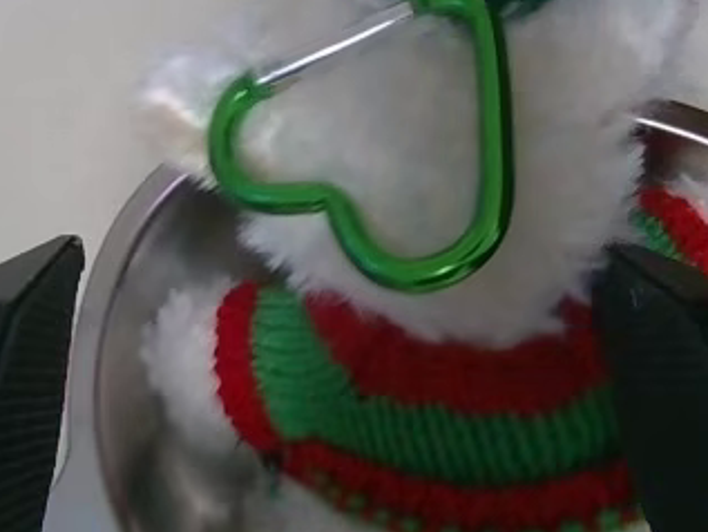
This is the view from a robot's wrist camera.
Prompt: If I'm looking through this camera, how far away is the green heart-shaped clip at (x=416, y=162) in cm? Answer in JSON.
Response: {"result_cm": 11.2}

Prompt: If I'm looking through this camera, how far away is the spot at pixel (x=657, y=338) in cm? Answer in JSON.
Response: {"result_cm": 9.4}

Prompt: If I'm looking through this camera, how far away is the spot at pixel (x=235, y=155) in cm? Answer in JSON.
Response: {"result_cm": 12.1}

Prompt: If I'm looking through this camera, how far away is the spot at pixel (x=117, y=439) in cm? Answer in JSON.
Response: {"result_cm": 15.0}

